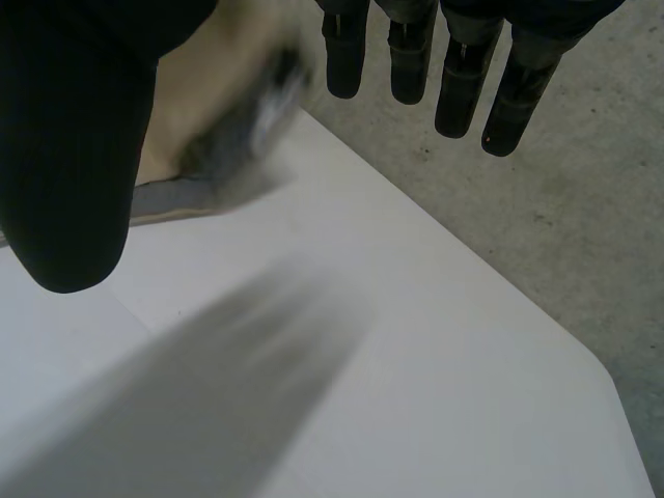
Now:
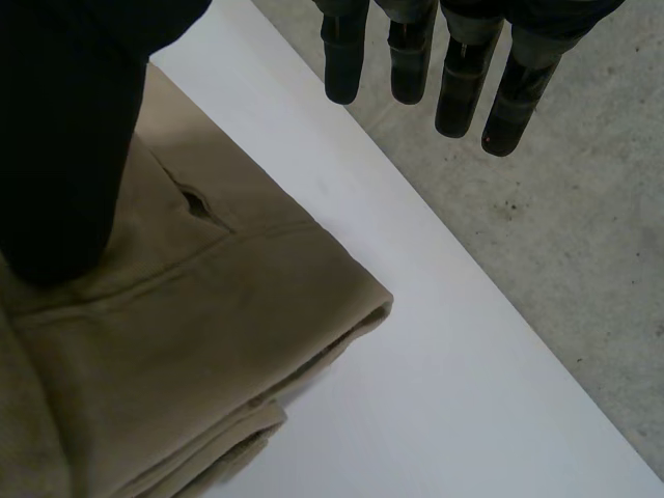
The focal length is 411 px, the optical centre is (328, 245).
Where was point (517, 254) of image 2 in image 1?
[435, 185]
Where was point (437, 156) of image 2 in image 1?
[365, 122]
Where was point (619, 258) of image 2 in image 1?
[502, 174]
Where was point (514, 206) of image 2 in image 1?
[426, 150]
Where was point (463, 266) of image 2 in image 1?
[397, 201]
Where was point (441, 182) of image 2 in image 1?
[372, 141]
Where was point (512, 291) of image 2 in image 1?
[436, 212]
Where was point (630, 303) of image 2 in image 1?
[514, 204]
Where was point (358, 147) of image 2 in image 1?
[304, 128]
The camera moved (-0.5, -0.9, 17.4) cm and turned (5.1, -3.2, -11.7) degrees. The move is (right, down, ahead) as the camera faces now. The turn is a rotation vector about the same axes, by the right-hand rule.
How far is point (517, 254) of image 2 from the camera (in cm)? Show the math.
Match in image 1: (435, 185)
Lens distortion: small
Corrected for the turn = (435, 185) rotated by (-5.1, 3.2, 11.7) degrees = (465, 246)
Disparity in x = 465 - 517 = -52 px
Pixels from centre = 465 - 328 = 137 px
Depth = (focal length * move right - pixels from centre * move ahead) / disparity = (411 * (-0.5) - 137 * 17.4) / (-52) = (-205.5 - 2383.8) / (-52) = -2589.3 / (-52) = 49.8 cm
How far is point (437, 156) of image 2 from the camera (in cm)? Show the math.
Match in image 1: (365, 122)
Lens distortion: small
Corrected for the turn = (365, 122) rotated by (-5.1, 3.2, 11.7) degrees = (407, 172)
Disparity in x = 407 - 437 = -30 px
Pixels from centre = 407 - 328 = 79 px
Depth = (focal length * move right - pixels from centre * move ahead) / disparity = (411 * (-0.5) - 79 * 17.4) / (-30) = (-205.5 - 1374.6) / (-30) = -1580.1 / (-30) = 52.7 cm
